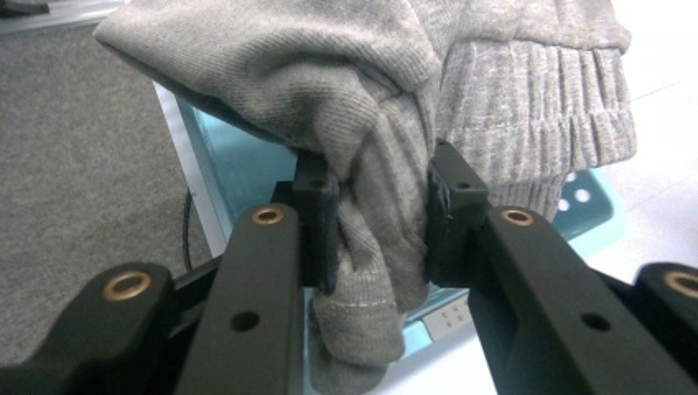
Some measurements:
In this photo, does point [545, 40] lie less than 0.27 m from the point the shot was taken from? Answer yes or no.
Yes.

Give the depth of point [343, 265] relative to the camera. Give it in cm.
It's roughly 9 cm from the lens.

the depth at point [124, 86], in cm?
Approximately 105 cm.

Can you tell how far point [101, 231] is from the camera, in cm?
About 88 cm from the camera.

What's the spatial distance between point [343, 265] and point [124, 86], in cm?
About 121 cm.

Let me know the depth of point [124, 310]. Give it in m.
It's 0.06 m away.

